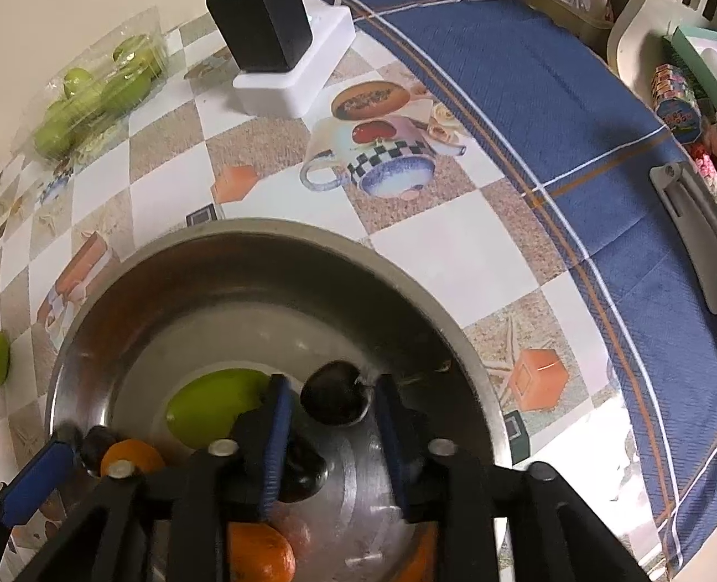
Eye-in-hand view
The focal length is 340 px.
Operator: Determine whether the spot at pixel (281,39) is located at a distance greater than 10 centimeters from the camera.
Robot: Yes
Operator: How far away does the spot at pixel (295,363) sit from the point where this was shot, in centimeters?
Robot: ~15.2 centimeters
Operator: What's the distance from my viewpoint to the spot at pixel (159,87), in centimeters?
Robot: ~23.5 centimeters
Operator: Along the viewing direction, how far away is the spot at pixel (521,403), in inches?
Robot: ~5.4 inches
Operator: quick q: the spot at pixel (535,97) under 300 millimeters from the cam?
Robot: Yes
